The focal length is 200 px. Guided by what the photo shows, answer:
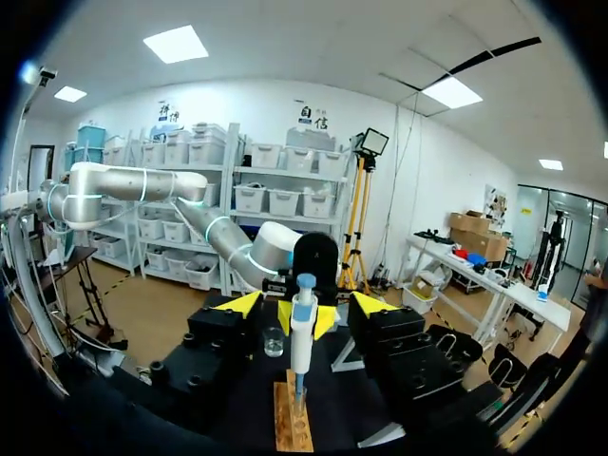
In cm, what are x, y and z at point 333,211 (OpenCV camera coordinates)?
(30.2, -12.6, 234.8)

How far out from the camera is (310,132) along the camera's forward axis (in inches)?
89.35

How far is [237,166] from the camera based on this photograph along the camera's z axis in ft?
5.787

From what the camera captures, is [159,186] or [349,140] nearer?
[159,186]

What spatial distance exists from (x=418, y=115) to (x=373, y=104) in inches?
31.41

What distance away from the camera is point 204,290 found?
1951 mm

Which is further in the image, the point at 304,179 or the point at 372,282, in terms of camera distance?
the point at 372,282

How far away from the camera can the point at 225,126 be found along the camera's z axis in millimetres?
2130

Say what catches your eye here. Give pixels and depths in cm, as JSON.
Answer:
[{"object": "pipette", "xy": [301, 332], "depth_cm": 16.3}]

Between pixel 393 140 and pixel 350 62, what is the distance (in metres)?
1.256

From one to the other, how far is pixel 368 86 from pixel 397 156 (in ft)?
3.381

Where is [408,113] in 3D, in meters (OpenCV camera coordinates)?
(1.492, -1.608, 2.383)

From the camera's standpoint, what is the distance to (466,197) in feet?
9.152

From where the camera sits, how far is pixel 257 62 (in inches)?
65.95

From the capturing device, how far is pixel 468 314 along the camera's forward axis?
1.475m

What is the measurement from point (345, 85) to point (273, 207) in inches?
72.02

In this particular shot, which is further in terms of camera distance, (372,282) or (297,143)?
(372,282)

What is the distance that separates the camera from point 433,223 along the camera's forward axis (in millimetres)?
2778
